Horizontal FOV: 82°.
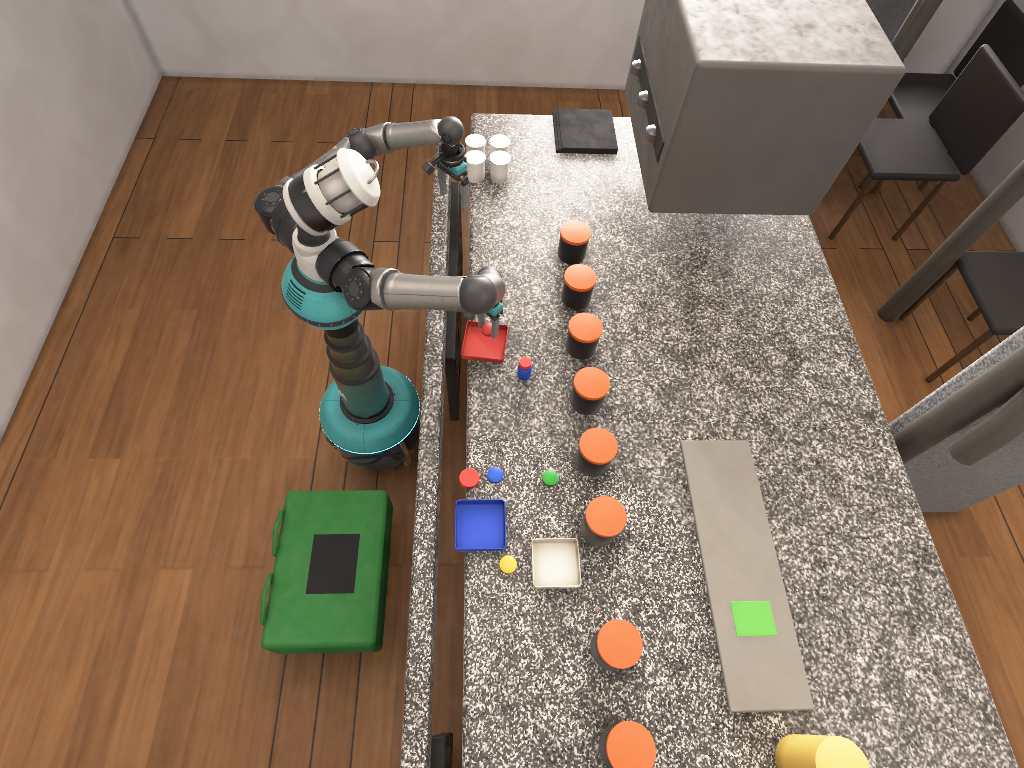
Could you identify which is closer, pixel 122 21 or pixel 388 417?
pixel 388 417

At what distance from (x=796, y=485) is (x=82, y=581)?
246.1cm

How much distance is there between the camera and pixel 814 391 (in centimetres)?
179.8

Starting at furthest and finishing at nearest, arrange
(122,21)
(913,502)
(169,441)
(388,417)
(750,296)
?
(122,21) > (169,441) > (388,417) > (750,296) > (913,502)

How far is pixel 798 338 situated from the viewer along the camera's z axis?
1.895 metres

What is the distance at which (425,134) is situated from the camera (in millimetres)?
1523

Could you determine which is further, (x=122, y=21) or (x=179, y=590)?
(x=122, y=21)

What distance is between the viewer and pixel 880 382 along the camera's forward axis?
2.760 metres

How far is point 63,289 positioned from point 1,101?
0.798 meters

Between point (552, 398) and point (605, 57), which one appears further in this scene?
point (605, 57)

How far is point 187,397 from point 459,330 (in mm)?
1233

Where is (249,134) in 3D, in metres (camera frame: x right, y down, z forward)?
(-1.517, -1.442, 3.402)

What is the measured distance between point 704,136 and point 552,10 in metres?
2.332

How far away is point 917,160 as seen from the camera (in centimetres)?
286.2

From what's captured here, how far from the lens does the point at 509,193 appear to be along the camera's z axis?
7.086 ft

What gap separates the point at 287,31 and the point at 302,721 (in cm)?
353.9

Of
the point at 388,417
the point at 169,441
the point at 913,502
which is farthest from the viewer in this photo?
the point at 169,441

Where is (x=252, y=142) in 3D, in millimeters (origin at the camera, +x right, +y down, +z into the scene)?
(-1485, -1382, 3370)

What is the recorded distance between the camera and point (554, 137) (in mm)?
2322

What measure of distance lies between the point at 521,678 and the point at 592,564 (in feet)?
1.050

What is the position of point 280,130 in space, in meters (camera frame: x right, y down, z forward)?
(-1.349, -1.478, 3.432)

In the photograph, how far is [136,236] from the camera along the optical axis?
9.784ft

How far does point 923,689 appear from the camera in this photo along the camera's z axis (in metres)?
1.398
